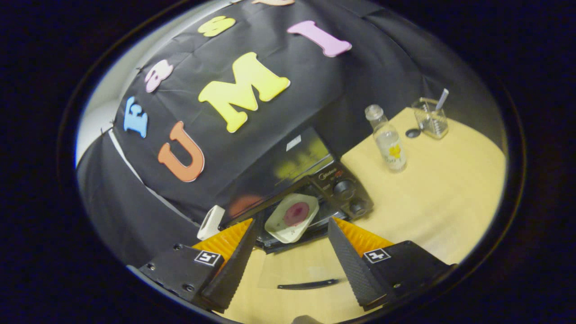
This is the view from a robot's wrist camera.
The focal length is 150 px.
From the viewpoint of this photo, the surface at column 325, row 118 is 544 millimetres away.
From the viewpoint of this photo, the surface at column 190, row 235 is 531 millimetres away.
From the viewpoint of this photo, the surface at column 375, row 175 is 350 millimetres away.
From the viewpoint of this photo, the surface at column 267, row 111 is 546 millimetres away.
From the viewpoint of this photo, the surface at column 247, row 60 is 444 millimetres away.
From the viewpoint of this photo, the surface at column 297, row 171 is 253 millimetres away.
